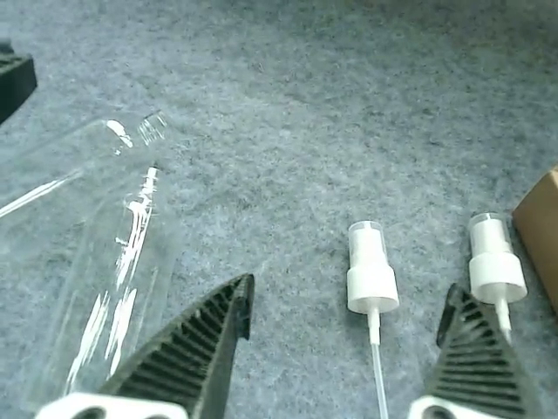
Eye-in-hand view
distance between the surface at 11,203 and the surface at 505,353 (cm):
23.9
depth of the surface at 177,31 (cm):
30.2
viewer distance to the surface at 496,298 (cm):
18.2
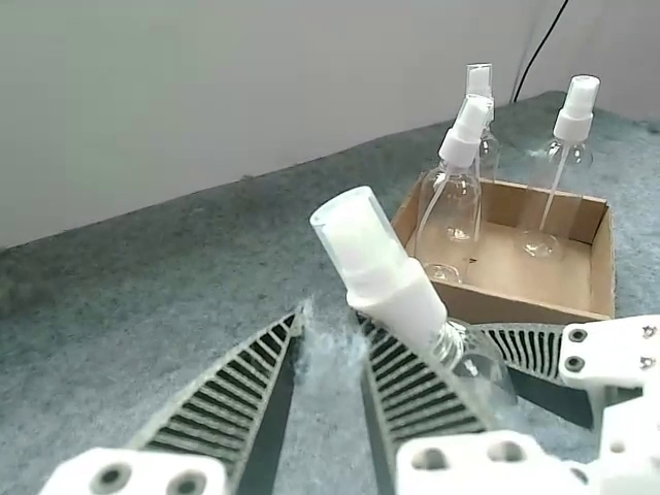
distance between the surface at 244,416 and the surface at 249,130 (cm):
46.1
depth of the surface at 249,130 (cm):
51.9
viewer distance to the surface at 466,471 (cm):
7.3
